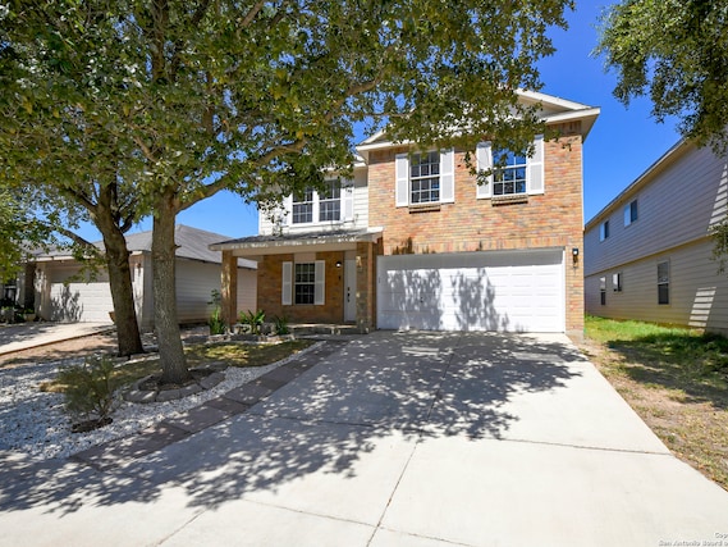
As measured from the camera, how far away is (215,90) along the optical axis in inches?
235

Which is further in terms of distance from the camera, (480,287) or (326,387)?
(480,287)

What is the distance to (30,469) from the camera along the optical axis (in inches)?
152

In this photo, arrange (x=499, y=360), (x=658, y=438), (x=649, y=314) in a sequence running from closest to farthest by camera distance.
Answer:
1. (x=658, y=438)
2. (x=499, y=360)
3. (x=649, y=314)

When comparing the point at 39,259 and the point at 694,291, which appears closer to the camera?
the point at 694,291

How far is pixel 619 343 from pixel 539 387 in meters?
5.55

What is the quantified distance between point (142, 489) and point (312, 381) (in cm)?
357

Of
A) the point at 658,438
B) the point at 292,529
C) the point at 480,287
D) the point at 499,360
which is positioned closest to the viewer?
the point at 292,529

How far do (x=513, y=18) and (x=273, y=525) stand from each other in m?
7.71

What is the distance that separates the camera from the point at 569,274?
10225 millimetres

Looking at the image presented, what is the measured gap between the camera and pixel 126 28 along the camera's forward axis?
5167 mm

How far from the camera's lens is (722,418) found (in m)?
4.87

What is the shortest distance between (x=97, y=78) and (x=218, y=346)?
7.59 meters

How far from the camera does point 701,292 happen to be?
440 inches

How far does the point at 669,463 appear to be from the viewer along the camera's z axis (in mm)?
3667

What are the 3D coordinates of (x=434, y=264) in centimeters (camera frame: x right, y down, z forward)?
(218, -27, 1178)

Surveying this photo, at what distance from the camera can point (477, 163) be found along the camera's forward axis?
11.3 meters

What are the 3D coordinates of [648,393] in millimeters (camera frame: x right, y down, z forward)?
(4347, 1847, 5837)

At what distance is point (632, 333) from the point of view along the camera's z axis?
1172cm

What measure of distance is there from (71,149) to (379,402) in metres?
5.57

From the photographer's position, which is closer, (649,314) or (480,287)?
(480,287)

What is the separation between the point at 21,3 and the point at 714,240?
48.4 feet

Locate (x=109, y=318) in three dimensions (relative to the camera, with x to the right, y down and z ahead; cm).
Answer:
(-1103, 195, 1609)
